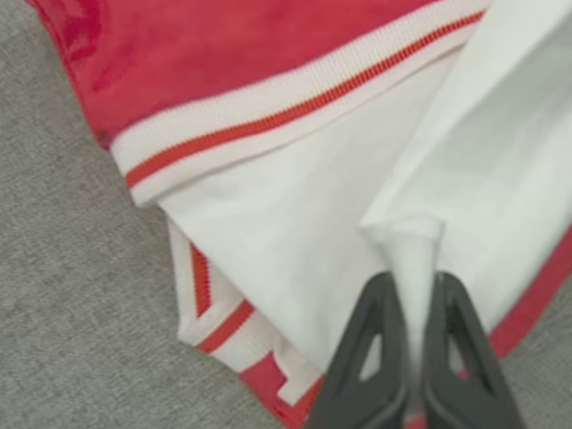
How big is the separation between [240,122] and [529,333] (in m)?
0.089

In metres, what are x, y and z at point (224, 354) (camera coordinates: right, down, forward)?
(-0.015, 0.034, 0.169)

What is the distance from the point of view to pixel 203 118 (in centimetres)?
17.0

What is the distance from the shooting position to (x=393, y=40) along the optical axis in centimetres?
17.3

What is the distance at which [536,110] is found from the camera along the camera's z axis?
0.412 ft

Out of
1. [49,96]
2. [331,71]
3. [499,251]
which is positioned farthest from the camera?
[49,96]

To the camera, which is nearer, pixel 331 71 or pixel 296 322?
pixel 296 322

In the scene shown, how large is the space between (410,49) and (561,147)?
0.058 metres

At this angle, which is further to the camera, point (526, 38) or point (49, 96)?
point (49, 96)

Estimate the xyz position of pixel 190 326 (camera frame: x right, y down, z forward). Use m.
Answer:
(-0.023, 0.028, 0.172)

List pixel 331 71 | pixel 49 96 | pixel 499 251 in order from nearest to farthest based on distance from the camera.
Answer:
pixel 499 251, pixel 331 71, pixel 49 96

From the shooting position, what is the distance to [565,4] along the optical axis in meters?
0.121

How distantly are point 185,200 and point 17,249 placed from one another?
0.176 ft

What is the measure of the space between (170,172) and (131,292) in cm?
3.6

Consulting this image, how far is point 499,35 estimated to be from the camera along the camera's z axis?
0.415 feet

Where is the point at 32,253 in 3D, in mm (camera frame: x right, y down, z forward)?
(-66, 10, 190)

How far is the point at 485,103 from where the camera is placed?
0.123 metres

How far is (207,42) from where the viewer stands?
17.8 cm

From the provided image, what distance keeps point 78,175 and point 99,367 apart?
5.4cm

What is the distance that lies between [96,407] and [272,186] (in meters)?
0.069

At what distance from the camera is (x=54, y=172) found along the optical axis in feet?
0.654

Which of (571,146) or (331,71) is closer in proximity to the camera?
(571,146)

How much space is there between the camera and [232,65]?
17.5 centimetres
